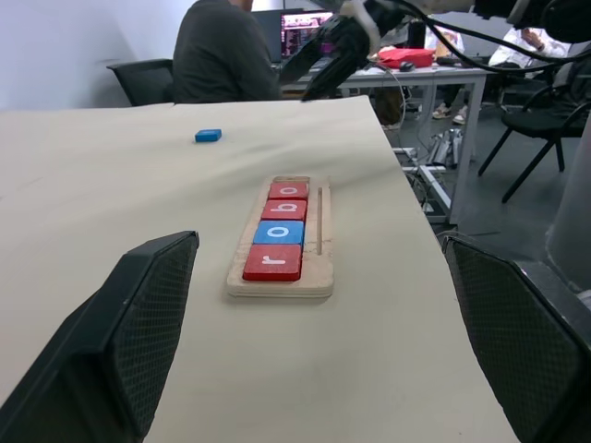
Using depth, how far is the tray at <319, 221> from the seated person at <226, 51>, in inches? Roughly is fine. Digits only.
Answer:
36
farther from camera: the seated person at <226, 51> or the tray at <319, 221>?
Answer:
seated person
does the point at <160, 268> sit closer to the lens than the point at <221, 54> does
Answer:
yes
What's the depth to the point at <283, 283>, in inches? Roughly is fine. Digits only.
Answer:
7
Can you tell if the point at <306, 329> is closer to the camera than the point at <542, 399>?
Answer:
no
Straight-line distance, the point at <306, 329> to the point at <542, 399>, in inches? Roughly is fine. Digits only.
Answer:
4
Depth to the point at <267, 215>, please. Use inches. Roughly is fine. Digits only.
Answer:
10
